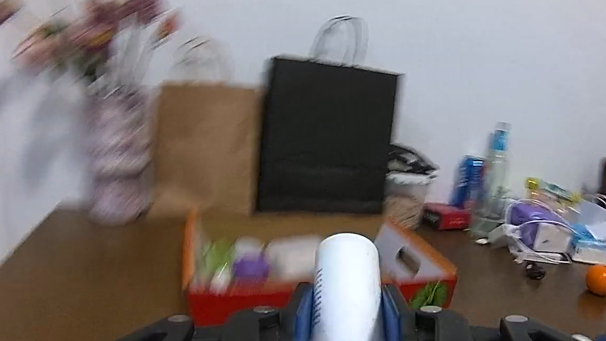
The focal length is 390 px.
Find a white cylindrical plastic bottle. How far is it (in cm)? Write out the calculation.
Position in the image: (348, 298)
Edge pixels: (314, 317), (380, 317)
Size in pixels = 380 − 314 = 66 px
Physical size ≈ 2.3 cm
Distance = focal length × physical size ÷ size in pixels = 390 × 2.3 ÷ 66 = 13.6 cm
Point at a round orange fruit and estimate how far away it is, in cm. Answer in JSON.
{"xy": [600, 280], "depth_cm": 60.3}
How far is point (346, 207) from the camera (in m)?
0.773
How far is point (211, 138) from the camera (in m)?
0.703
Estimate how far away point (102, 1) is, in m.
0.451
